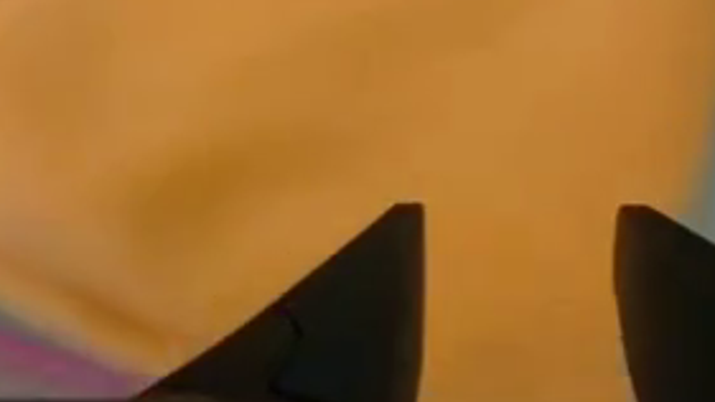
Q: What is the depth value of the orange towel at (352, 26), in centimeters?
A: It's 18.6 centimeters away.
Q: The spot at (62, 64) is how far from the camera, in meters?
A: Close to 0.169 meters.
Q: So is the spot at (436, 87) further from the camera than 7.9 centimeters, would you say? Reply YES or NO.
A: YES
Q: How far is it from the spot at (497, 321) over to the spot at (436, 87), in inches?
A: About 2.1 inches, straight-line.
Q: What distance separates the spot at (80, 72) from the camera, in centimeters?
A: It's roughly 17.0 centimeters from the lens.
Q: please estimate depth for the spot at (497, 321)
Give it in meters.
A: Around 0.156 meters.
